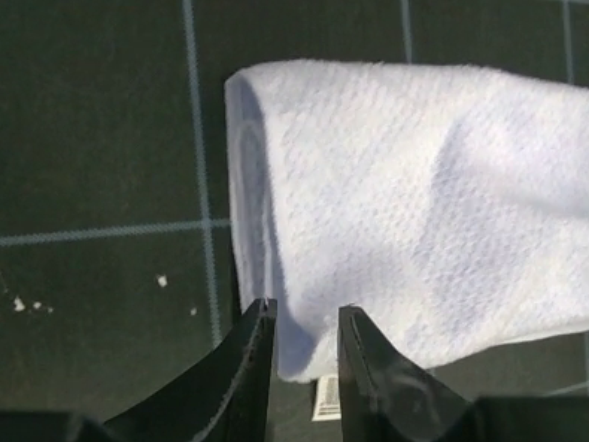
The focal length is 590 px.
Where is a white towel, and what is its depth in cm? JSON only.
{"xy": [470, 203], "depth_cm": 25.3}
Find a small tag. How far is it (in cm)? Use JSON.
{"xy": [327, 409], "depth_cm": 25.5}
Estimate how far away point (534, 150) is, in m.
0.277
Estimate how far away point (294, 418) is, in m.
0.249
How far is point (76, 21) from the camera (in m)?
0.211
